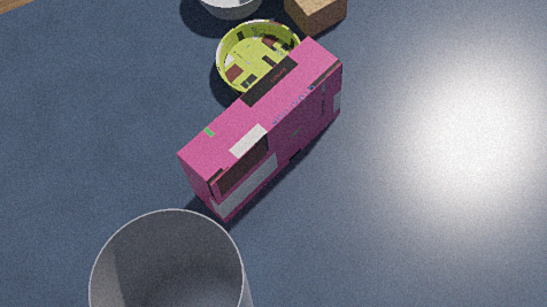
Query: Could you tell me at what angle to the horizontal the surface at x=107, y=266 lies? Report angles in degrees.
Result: 89
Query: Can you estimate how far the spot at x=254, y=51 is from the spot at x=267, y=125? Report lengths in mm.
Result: 200
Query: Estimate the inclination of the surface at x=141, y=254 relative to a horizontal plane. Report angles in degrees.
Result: 88
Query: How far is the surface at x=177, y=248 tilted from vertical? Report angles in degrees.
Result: 2
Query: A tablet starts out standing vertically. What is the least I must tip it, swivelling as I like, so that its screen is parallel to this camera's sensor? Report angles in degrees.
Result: 65
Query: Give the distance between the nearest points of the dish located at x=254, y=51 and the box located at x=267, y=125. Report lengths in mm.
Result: 12
